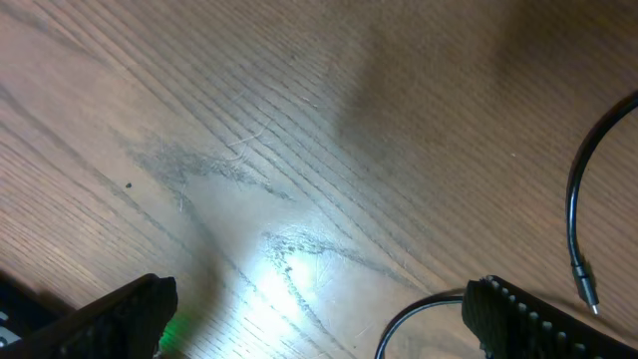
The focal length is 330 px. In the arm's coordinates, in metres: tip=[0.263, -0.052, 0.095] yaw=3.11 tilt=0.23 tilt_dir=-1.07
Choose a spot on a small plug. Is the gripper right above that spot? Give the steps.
Small plug: pixel (585, 284)
Where the gripper would land: (339, 190)
Error right in the image ≈ 0.148 m
Error up in the image ≈ -0.051 m
Image right, in the arm's axes = (cos(yaw), sin(yaw)) = (cos(3.11), sin(3.11)) = (-1.000, 0.032)
Image up, in the arm's axes = (-sin(yaw), cos(yaw)) = (-0.032, -1.000)
Move = error right · image right + error up · image up = 0.148 · (-1.000, 0.032) + (-0.051) · (-0.032, -1.000) = (-0.146, 0.056) m
Target = tip + move = (0.263, -0.052) + (-0.146, 0.056) = (0.117, 0.004) m
Length of the move = √((-0.146)² + 0.056²) = 0.156 m
Lined up (within 0.02 m)? 0.156 ≥ 0.02, so no
